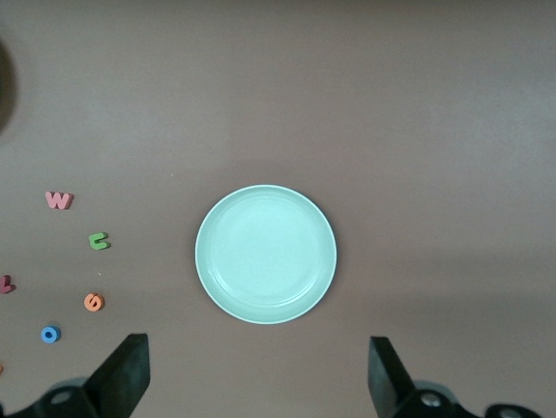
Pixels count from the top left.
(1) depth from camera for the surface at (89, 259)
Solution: 56.8 cm
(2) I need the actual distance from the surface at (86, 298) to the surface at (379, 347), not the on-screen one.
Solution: 55.1 cm
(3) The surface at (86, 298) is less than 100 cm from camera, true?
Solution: yes
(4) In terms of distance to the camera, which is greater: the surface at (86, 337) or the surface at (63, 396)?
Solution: the surface at (86, 337)
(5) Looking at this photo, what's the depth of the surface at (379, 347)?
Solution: 13.4 cm
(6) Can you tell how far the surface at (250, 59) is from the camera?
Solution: 52.5 cm
